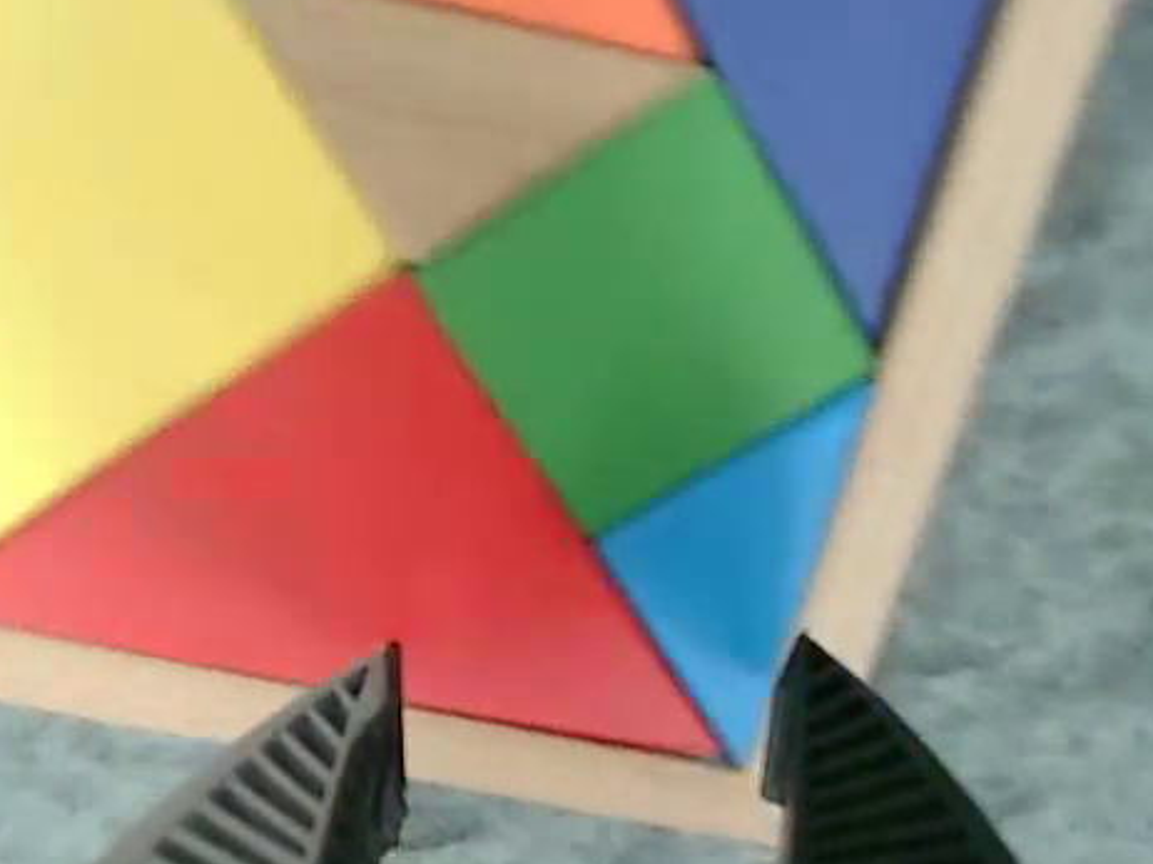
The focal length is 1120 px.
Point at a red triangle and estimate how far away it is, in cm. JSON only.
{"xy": [334, 541], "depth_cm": 12.9}
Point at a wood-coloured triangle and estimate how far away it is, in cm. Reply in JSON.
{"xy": [419, 103], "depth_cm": 11.3}
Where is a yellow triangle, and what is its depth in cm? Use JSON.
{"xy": [110, 217], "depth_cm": 11.7}
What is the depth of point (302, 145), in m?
0.114
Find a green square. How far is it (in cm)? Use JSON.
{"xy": [643, 302], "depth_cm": 11.8}
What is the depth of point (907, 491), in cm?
12.4
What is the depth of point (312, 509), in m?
0.127
